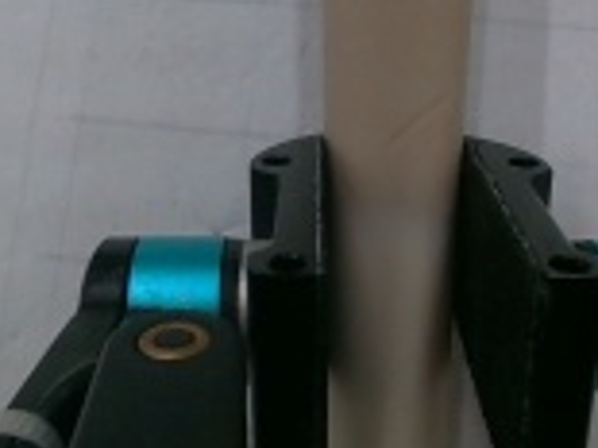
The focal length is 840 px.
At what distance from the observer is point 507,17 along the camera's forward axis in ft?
0.376

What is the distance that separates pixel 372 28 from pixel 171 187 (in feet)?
0.126

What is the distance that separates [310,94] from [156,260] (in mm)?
43

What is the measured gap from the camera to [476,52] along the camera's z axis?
11.0 centimetres

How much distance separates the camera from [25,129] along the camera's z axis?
0.119m

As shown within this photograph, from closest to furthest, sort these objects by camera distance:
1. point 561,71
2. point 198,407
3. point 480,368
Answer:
1. point 198,407
2. point 480,368
3. point 561,71

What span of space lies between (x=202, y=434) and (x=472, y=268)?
0.124 feet

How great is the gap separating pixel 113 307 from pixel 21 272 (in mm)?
42

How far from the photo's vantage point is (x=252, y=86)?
0.117 metres

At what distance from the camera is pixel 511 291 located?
78mm

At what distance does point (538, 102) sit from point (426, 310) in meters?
0.040

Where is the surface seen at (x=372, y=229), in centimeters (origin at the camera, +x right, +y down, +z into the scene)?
(0.8, 0.1, 9.0)

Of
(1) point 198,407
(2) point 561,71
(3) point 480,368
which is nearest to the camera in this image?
(1) point 198,407

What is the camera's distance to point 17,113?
11.9 cm

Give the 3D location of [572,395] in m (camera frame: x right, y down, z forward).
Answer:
(0.024, 0.015, 0.075)

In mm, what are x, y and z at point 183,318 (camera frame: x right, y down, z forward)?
(-10, 8, 74)

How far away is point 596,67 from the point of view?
0.371 feet

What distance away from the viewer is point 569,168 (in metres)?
0.112

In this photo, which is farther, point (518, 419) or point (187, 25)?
point (187, 25)

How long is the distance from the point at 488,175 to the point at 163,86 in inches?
2.04

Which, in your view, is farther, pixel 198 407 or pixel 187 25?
pixel 187 25

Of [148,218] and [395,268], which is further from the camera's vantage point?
[148,218]

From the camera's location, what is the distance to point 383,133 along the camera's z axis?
9.2 centimetres
